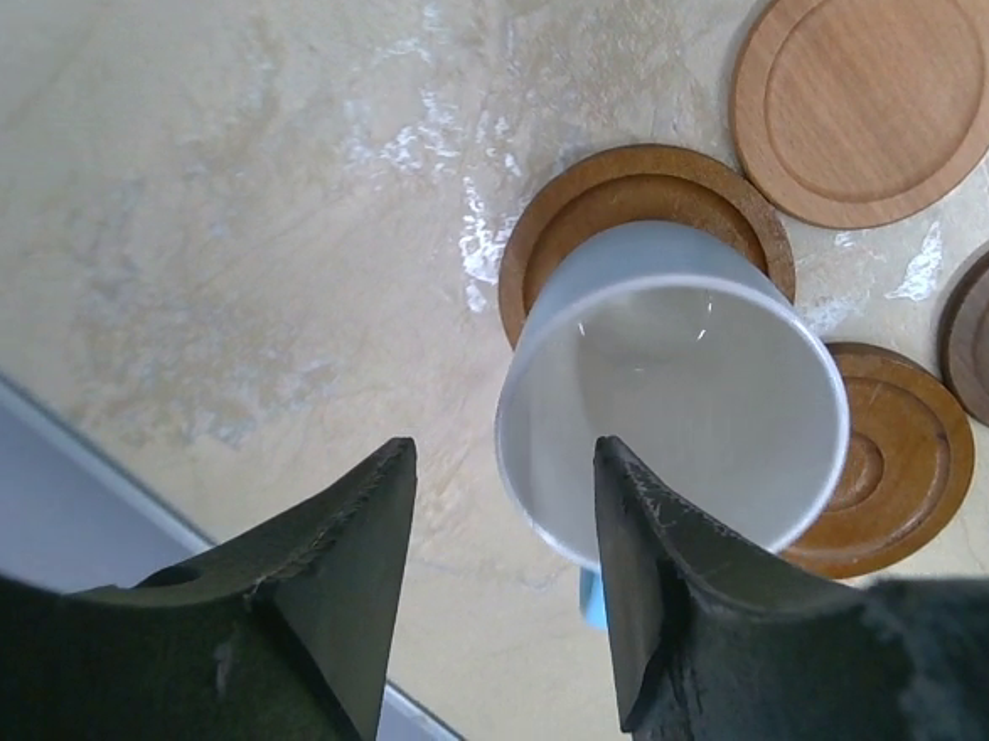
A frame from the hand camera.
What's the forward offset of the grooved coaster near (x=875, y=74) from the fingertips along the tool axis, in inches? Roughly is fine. The grooved coaster near (x=875, y=74) is 5 in ahead.
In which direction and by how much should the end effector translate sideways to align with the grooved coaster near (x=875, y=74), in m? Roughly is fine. 0.12 m right or so.
